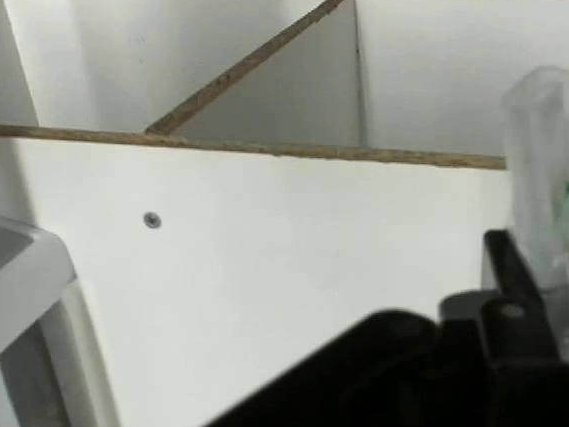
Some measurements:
### Tell me the depth offset from the packet near column 559, row 153 to the surface at column 496, row 86. Reply in plain English.
Compared with the packet near column 559, row 153, the surface at column 496, row 86 is farther from the lens by 15.5 in.

### Tell me the depth offset from the surface at column 242, row 186 to the surface at column 108, row 123. Reply in plain English.
Compared with the surface at column 242, row 186, the surface at column 108, row 123 is farther from the lens by 15.0 in.

### Tell me the depth offset from the surface at column 391, row 183 to the surface at column 273, row 12. Reply in plain English.
Compared with the surface at column 391, row 183, the surface at column 273, row 12 is farther from the lens by 11.9 in.

### Along the viewing direction, how far away is the surface at column 243, row 305? Reply in plain English.
The estimated depth of the surface at column 243, row 305 from the camera is 12.9 in.

### Estimate how far from the lens the surface at column 205, row 193 is. Reply in plain English.
From the viewpoint of this photo, the surface at column 205, row 193 is 12.2 in away.

### What is the distance between the surface at column 205, row 193 and the packet near column 559, row 153, measured point to point? Reply in plain English.
The actual distance between the surface at column 205, row 193 and the packet near column 559, row 153 is close to 7.2 in.

